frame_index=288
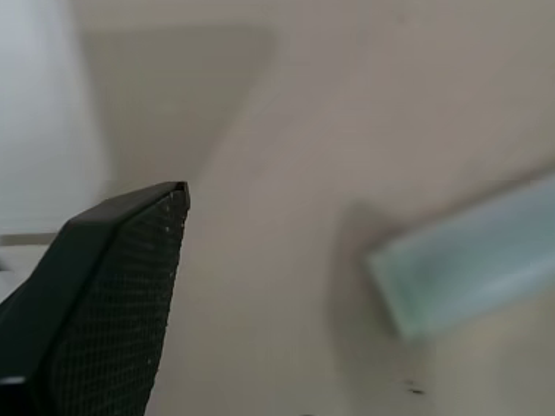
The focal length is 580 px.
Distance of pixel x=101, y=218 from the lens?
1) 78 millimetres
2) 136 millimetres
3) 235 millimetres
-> 1
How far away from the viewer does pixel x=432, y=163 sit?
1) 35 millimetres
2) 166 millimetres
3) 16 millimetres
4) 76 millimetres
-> 2
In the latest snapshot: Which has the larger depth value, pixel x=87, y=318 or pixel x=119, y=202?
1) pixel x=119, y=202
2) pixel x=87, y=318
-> 1
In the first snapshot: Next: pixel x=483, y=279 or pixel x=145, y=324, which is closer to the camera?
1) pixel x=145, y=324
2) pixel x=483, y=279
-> 1
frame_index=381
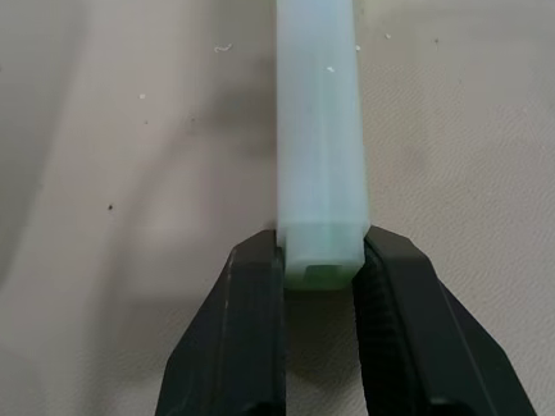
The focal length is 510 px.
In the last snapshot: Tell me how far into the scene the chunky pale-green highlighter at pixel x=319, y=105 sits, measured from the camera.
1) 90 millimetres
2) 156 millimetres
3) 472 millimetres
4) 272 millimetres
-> 1
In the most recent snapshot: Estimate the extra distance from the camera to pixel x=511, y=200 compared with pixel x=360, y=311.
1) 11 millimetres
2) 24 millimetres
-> 2
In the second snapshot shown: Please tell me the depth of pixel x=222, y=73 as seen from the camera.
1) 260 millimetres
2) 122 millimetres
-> 2
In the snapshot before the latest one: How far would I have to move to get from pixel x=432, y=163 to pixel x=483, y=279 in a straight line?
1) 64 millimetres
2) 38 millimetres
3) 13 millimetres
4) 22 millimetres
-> 2
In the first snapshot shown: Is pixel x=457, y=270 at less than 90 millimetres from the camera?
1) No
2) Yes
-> 1
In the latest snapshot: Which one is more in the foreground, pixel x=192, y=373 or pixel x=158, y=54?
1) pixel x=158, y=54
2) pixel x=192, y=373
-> 2
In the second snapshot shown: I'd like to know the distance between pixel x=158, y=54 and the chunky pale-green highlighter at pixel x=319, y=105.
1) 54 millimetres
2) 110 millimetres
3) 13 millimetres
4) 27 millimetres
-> 1
